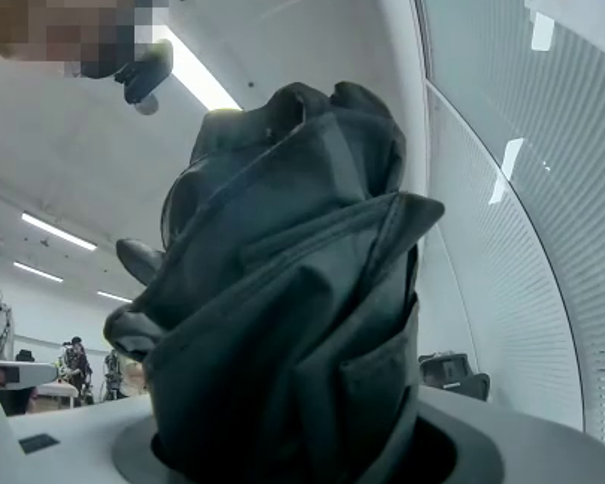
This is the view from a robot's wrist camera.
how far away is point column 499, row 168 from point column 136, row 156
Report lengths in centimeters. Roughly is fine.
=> 348
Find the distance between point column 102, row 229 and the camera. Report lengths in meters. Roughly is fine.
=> 3.44
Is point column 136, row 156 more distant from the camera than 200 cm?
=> Yes
